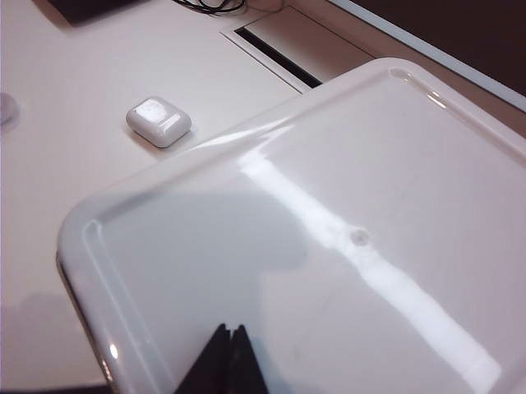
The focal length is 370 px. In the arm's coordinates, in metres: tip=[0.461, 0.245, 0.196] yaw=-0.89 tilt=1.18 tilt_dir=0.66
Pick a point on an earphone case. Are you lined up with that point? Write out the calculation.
Earphone case: pixel (159, 121)
Going straight down, the gripper lands: below the picture
Gap right in the picture ≈ -0.090 m
Gap up in the picture ≈ 0.231 m
Picture right, in the arm's axes = (cos(yaw), sin(yaw)) = (cos(-0.89), sin(-0.89)) = (0.629, -0.777)
Picture up, in the arm's axes = (-sin(yaw), cos(yaw)) = (0.777, 0.629)
Move = gap right × picture right + gap up × picture up = -0.090 × (0.629, -0.777) + 0.231 × (0.777, 0.629) = (0.123, 0.215) m
New position = tip + move = (0.461, 0.245) + (0.123, 0.215) = (0.584, 0.460) m
Length of the move = √(0.123² + 0.215²) = 0.248 m
Lined up (within 0.02 m)? 0.248 ≥ 0.02, so no
